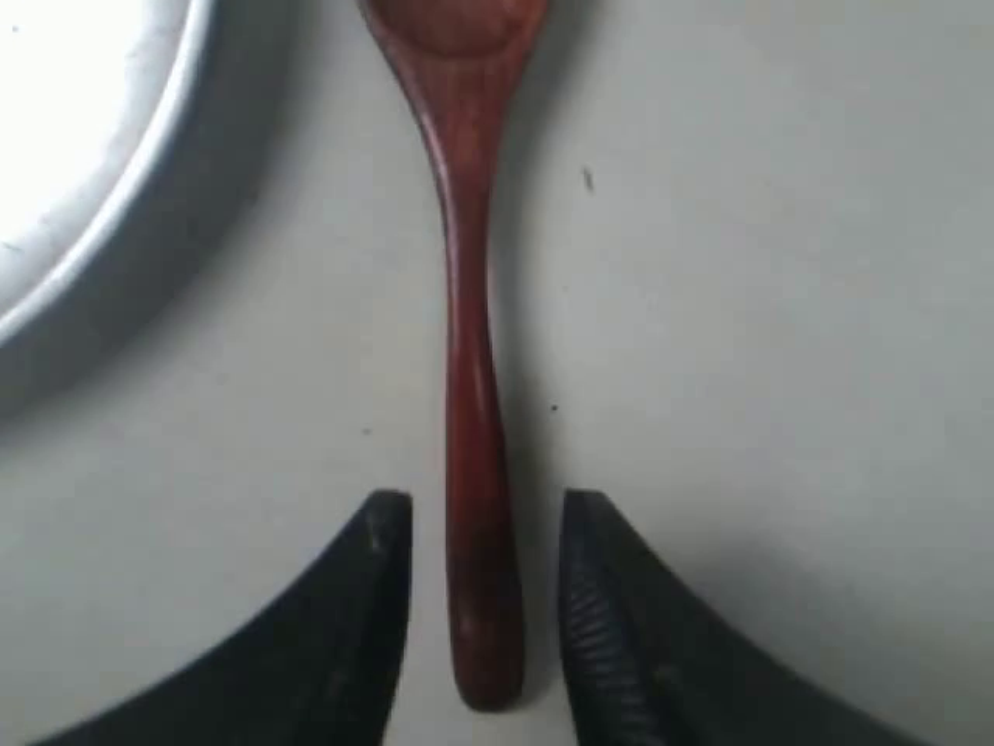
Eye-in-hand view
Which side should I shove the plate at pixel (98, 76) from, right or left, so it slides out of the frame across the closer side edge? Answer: right
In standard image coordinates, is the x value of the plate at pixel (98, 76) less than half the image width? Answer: yes
